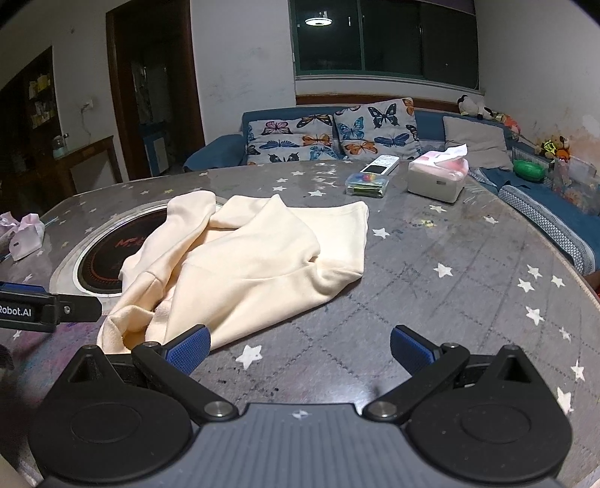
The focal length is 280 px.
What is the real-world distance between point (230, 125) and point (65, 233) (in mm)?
1892

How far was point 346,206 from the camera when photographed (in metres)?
0.37

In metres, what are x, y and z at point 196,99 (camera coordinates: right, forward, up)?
(-0.844, 1.891, 1.305)

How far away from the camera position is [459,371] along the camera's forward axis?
0.07 meters

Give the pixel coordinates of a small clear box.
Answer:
(366, 184)

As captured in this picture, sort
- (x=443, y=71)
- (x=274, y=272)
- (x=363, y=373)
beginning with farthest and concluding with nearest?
(x=443, y=71)
(x=274, y=272)
(x=363, y=373)

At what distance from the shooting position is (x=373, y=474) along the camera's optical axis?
37mm

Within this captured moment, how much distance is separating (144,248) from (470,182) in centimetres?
58.9

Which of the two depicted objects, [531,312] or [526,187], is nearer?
[531,312]

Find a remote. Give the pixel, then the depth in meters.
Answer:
(381,165), 0.532 meters

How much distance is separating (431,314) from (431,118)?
2172 millimetres

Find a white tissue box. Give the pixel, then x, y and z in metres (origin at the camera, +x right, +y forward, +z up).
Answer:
(437, 176), at (0.218, 0.390, 0.131)

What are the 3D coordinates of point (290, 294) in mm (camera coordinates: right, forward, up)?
(-8, 228, -28)

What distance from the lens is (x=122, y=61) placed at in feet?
5.53

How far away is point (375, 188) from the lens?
41.7 cm

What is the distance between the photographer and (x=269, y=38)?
1.63m

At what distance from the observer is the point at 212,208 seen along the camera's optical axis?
415 millimetres

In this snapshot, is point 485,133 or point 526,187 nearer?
point 526,187

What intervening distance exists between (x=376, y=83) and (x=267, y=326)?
2703mm

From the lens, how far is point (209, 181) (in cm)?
56.2
